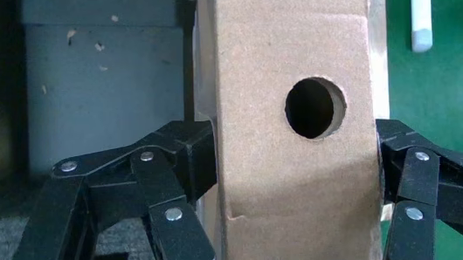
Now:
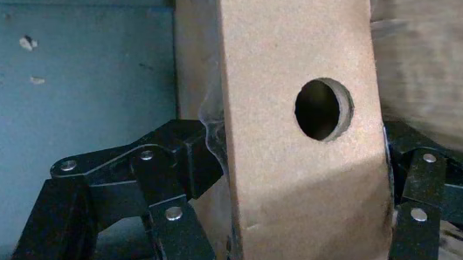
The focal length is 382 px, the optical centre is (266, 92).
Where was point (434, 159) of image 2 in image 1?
on the gripper
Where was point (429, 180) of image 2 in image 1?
on the gripper
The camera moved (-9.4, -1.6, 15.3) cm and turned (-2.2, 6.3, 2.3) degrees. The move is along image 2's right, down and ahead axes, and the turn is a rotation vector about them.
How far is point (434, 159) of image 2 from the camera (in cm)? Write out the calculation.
In image 1: it moves with the camera, so can't triangulate
Estimated depth ≈ 11.4 cm
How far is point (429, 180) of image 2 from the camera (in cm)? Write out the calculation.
In image 1: it moves with the camera, so can't triangulate
Estimated depth ≈ 10.4 cm
